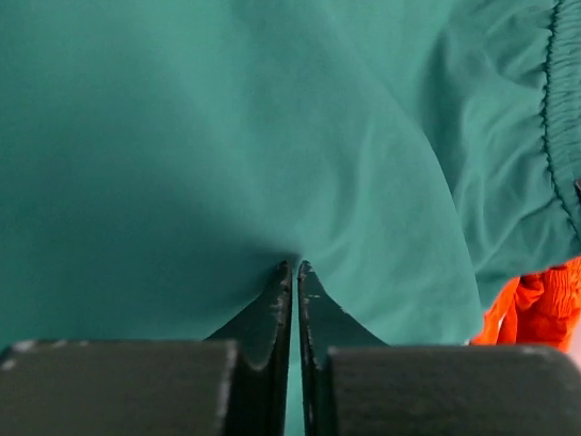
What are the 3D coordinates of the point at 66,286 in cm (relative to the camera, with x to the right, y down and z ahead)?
(-6.3, 1.9, 11.6)

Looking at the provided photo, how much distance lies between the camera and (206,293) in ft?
0.454

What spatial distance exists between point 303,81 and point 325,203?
1.80 inches

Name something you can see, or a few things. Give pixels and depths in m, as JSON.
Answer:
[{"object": "teal fabric", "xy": [220, 123], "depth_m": 0.134}]

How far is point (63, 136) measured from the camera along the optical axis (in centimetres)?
11.0

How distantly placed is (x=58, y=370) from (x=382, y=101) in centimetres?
15.9

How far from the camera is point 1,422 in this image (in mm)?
29

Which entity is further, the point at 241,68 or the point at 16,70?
the point at 241,68

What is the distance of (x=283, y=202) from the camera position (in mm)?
149

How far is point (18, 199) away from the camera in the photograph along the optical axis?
10.7 centimetres

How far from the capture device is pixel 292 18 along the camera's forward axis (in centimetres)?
14.1

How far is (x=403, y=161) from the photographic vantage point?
17.8 centimetres

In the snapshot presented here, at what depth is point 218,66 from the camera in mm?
131

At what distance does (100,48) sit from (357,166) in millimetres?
99

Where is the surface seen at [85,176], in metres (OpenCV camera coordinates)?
(-0.057, -0.012, 0.116)

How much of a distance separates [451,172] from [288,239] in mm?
109

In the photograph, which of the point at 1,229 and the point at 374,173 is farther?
the point at 374,173

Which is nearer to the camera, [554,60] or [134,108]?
[134,108]
